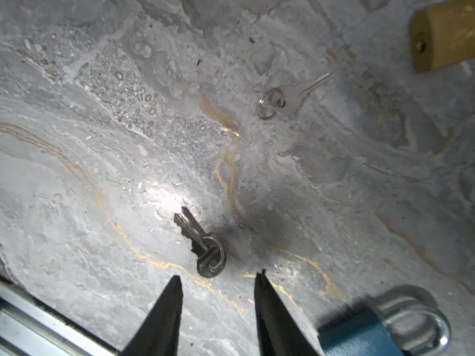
Which way should the camera pan to bring the blue padlock to the middle of the frame: left or right?
Answer: Right.
Turn the picture a quarter turn clockwise: would the blue padlock be above or below the key near (287, 101)?
Answer: Below.
